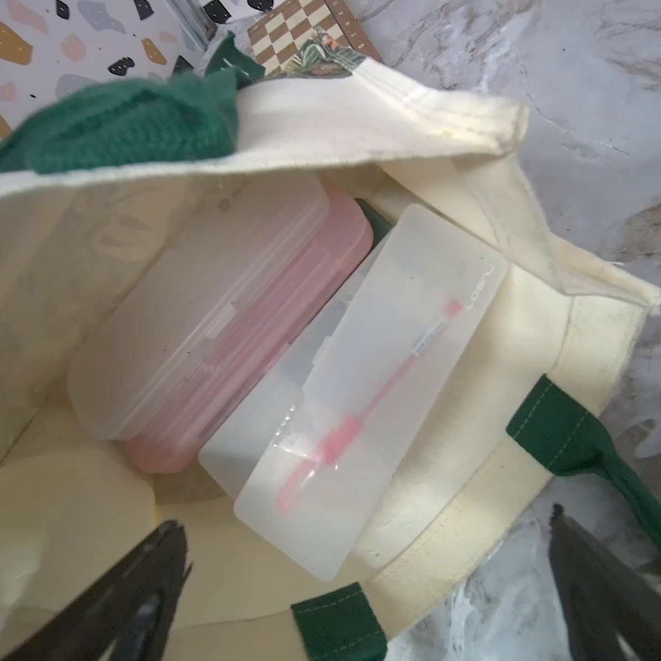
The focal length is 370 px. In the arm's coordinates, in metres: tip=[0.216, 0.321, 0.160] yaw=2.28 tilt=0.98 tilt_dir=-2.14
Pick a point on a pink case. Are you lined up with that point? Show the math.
Pink case: at (235, 308)
Going straight down, the gripper lands at: (467, 532)
Gap right in the image: about -0.120 m
Gap up in the image: about 0.119 m
Image right, in the arm's axes = (cos(yaw), sin(yaw)) = (cos(2.28), sin(2.28)) = (-0.651, 0.759)
Image up, in the arm's axes = (-sin(yaw), cos(yaw)) = (-0.759, -0.651)
Move = gap right * image right + gap up * image up = -0.120 * (-0.651, 0.759) + 0.119 * (-0.759, -0.651) = (-0.012, -0.169) m
Goal = tip + move = (0.216, 0.321) + (-0.012, -0.169) = (0.204, 0.152) m
Distance to move = sqrt((-0.012)^2 + (-0.169)^2) = 0.169 m
Lined up (within 0.02 m)? 0.169 >= 0.02, so no
